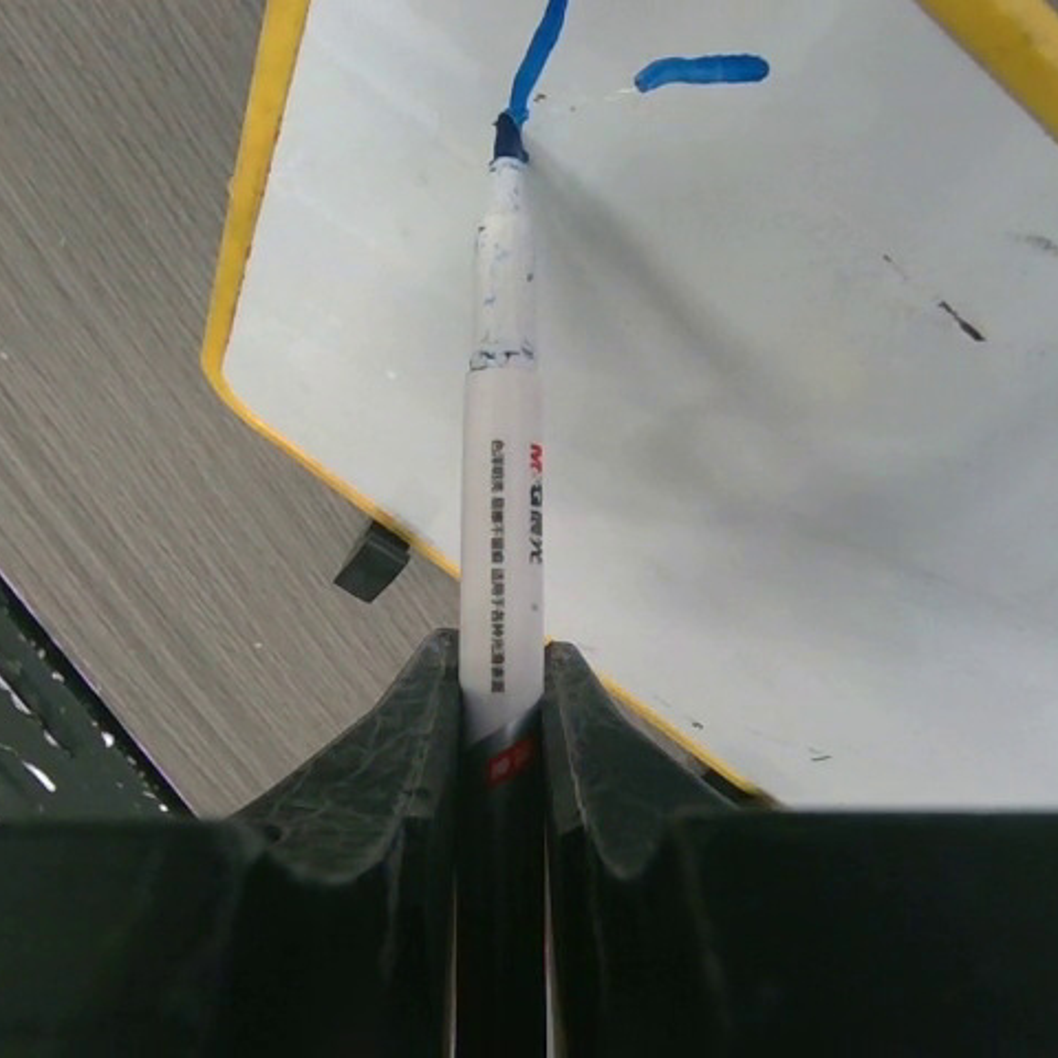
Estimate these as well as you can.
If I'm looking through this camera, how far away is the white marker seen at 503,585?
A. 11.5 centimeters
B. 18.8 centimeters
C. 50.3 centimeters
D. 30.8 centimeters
A.
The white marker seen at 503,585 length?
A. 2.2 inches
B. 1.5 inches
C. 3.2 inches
C.
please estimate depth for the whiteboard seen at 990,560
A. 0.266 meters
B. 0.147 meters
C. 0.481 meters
B.
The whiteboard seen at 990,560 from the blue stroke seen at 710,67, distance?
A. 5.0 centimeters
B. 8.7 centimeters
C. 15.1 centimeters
B.
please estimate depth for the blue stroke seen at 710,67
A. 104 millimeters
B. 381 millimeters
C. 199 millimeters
A.
